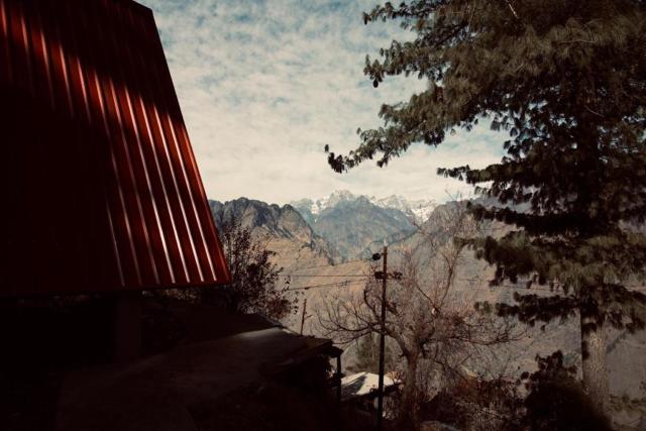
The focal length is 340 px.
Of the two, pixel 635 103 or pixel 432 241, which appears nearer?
pixel 635 103

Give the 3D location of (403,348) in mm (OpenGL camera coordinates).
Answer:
(4247, -7051, -18156)

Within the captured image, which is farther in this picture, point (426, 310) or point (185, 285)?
point (426, 310)

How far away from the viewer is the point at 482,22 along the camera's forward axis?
6816mm

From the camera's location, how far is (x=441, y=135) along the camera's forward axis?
8.60 metres

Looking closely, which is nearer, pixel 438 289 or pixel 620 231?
pixel 620 231

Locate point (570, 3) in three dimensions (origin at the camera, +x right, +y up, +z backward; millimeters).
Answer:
(4819, 4122, -6672)

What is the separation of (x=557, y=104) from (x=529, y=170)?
5.40 feet

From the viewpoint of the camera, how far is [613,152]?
776 centimetres

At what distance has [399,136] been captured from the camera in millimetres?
8609

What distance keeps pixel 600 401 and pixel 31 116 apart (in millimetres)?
13077

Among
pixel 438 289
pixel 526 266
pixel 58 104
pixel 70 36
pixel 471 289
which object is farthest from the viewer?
pixel 471 289

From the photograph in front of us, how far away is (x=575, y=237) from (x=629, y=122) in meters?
2.87

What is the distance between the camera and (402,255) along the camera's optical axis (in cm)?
2373

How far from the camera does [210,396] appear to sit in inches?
204

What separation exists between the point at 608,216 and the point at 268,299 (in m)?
15.3

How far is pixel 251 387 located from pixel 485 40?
7799 millimetres

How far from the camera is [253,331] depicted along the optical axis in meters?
9.52

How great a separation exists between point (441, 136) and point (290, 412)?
275 inches

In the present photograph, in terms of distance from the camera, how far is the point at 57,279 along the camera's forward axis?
4.16 metres

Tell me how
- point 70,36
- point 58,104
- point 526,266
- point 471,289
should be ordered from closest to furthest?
point 58,104
point 70,36
point 526,266
point 471,289

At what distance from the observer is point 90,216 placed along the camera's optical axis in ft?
15.6

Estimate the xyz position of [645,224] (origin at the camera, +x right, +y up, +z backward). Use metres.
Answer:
(7.49, -0.21, -7.97)
